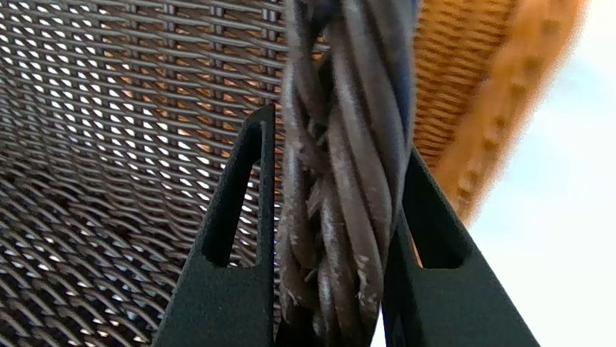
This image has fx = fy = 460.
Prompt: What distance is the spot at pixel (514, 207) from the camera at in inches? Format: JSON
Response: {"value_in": 11.8}

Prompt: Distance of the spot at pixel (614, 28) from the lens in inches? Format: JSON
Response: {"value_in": 9.8}

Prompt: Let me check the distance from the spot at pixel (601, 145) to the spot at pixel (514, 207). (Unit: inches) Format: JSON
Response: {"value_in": 2.4}

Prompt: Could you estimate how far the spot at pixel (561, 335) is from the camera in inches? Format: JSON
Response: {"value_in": 11.9}

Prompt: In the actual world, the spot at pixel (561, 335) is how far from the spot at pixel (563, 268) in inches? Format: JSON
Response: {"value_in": 1.8}

